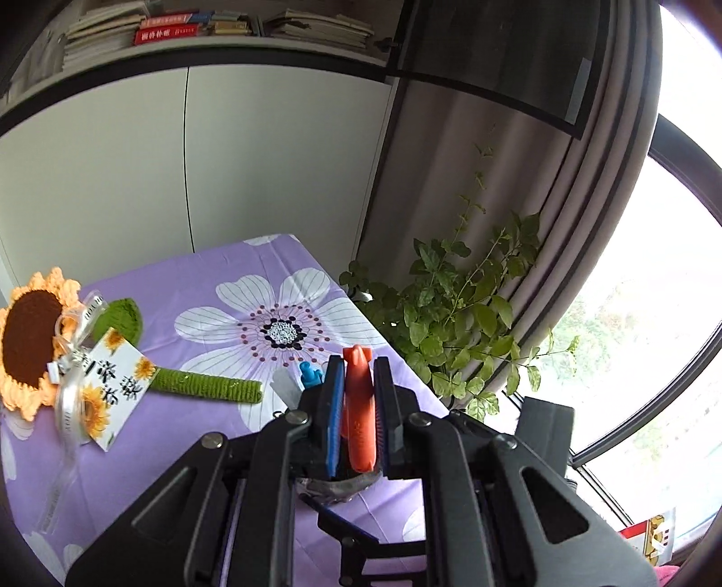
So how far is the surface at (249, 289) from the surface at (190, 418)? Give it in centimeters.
approximately 19.4 centimeters
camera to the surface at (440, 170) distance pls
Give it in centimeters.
approximately 66.8 centimeters
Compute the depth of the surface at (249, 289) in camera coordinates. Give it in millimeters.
approximately 356 millimeters
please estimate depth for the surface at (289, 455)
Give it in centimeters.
approximately 6.3 centimeters
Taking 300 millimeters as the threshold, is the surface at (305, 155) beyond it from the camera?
yes
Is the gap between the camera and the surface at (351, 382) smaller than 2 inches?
no
